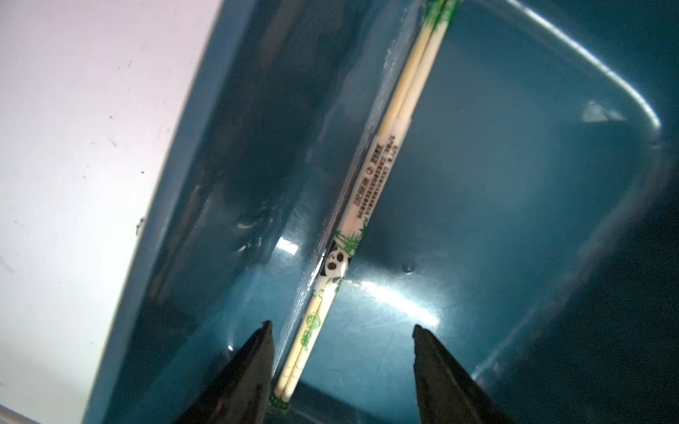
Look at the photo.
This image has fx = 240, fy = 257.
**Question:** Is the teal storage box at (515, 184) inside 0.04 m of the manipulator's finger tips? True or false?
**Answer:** false

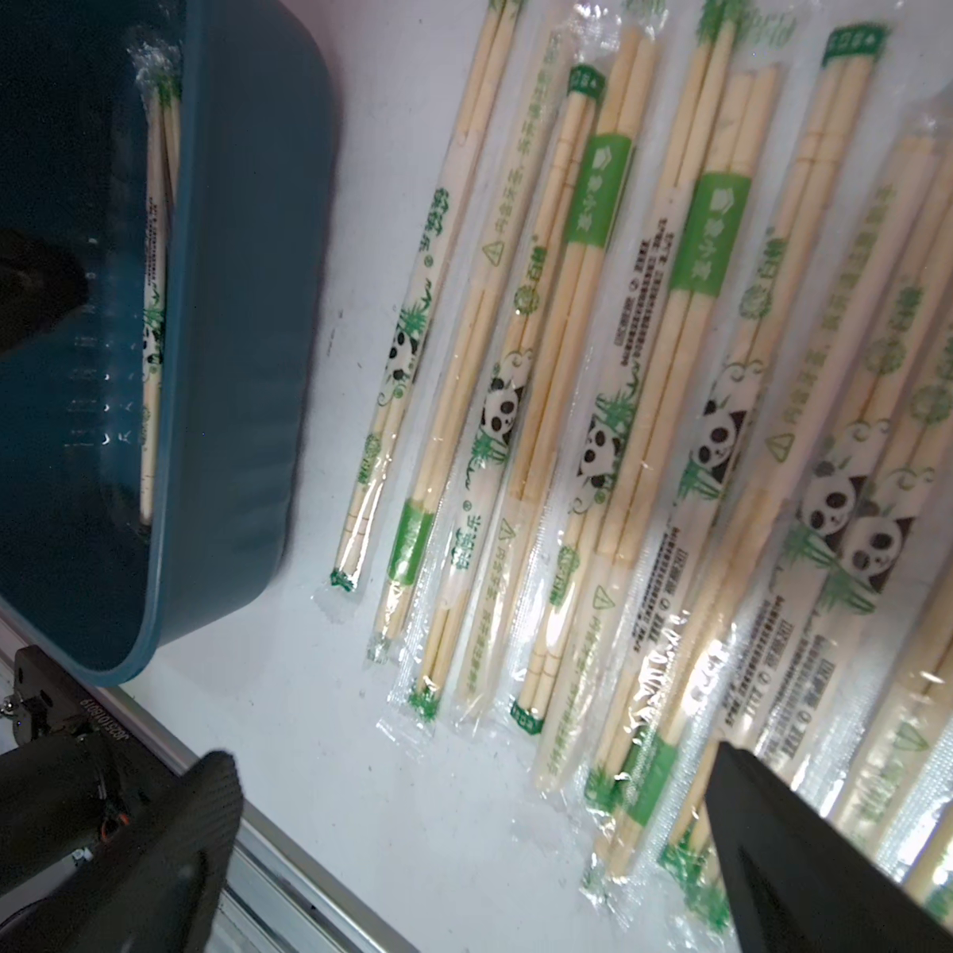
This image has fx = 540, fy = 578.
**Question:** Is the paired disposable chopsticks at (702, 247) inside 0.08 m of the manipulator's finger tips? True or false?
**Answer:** false

